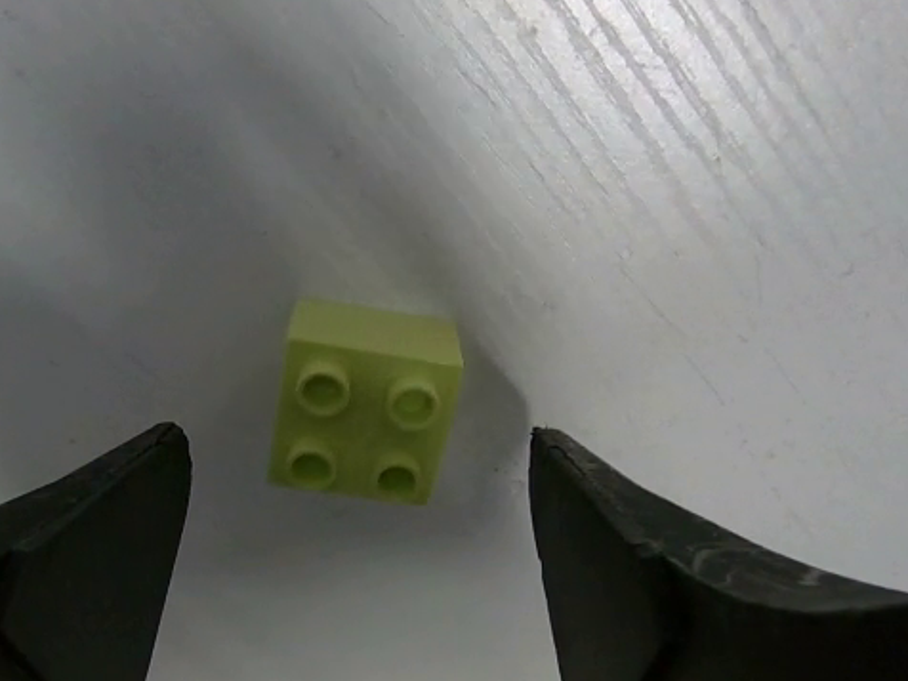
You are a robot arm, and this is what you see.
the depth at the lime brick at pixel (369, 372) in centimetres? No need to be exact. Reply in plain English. Around 13 centimetres.
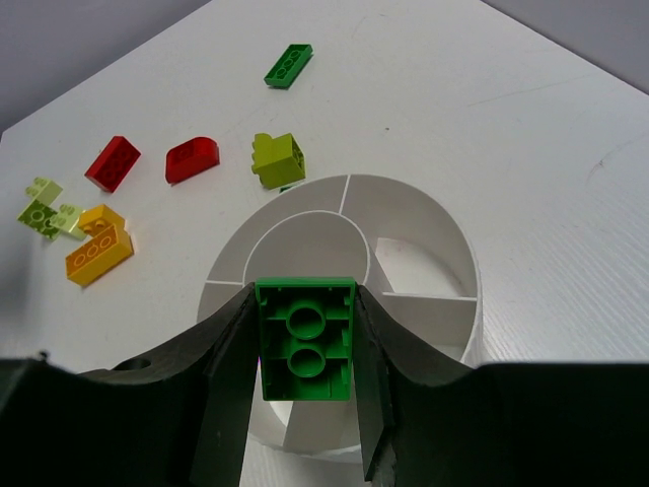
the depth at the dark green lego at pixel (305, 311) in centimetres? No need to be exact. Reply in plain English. Around 14 centimetres.
